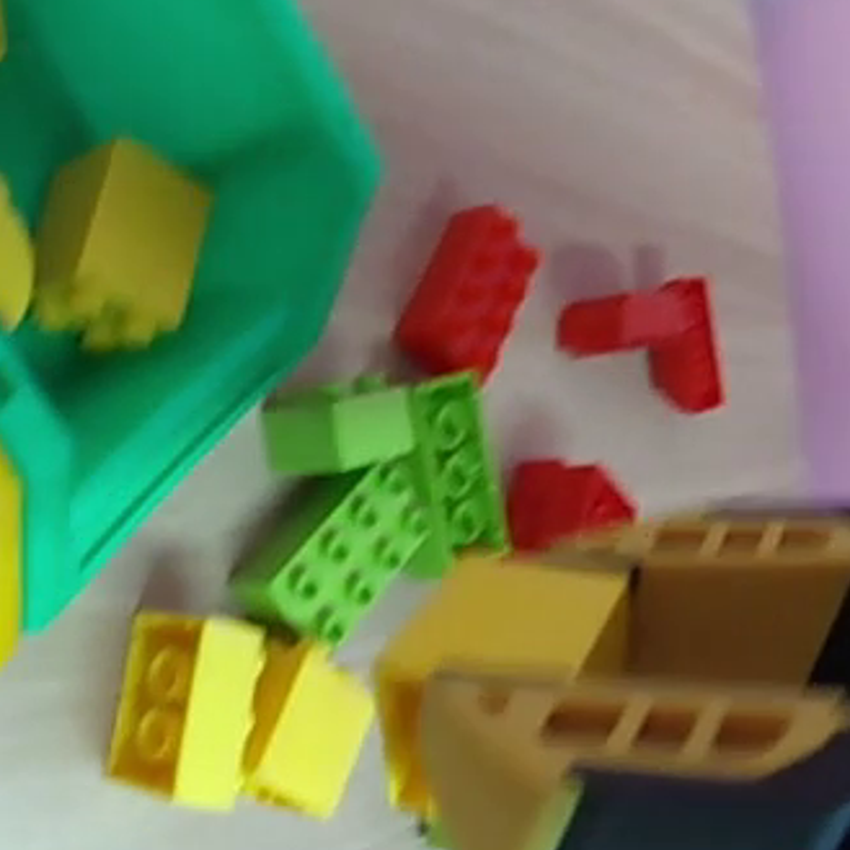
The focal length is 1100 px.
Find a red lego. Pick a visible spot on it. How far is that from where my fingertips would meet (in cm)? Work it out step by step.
Where the fingertips would meet: at (436, 842), depth ≈ 9.0 cm
Red lego: at (453, 324), depth ≈ 36.5 cm
Ahead = object depth − fingertip depth = 36.5 − 9.0 = 27.5 cm
Right of the fingertips ≈ 1.2 cm
Down from the fingertips ≈ -4.3 cm
Total distance = √(ahead² + right² + down²) = √(27.5² + 1.2² + (-4.3)²) = 27.9 cm
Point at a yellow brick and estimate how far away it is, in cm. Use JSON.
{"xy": [182, 727], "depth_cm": 24.7}
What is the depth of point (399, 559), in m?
0.326
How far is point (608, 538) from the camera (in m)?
0.201
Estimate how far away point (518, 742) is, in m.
0.138
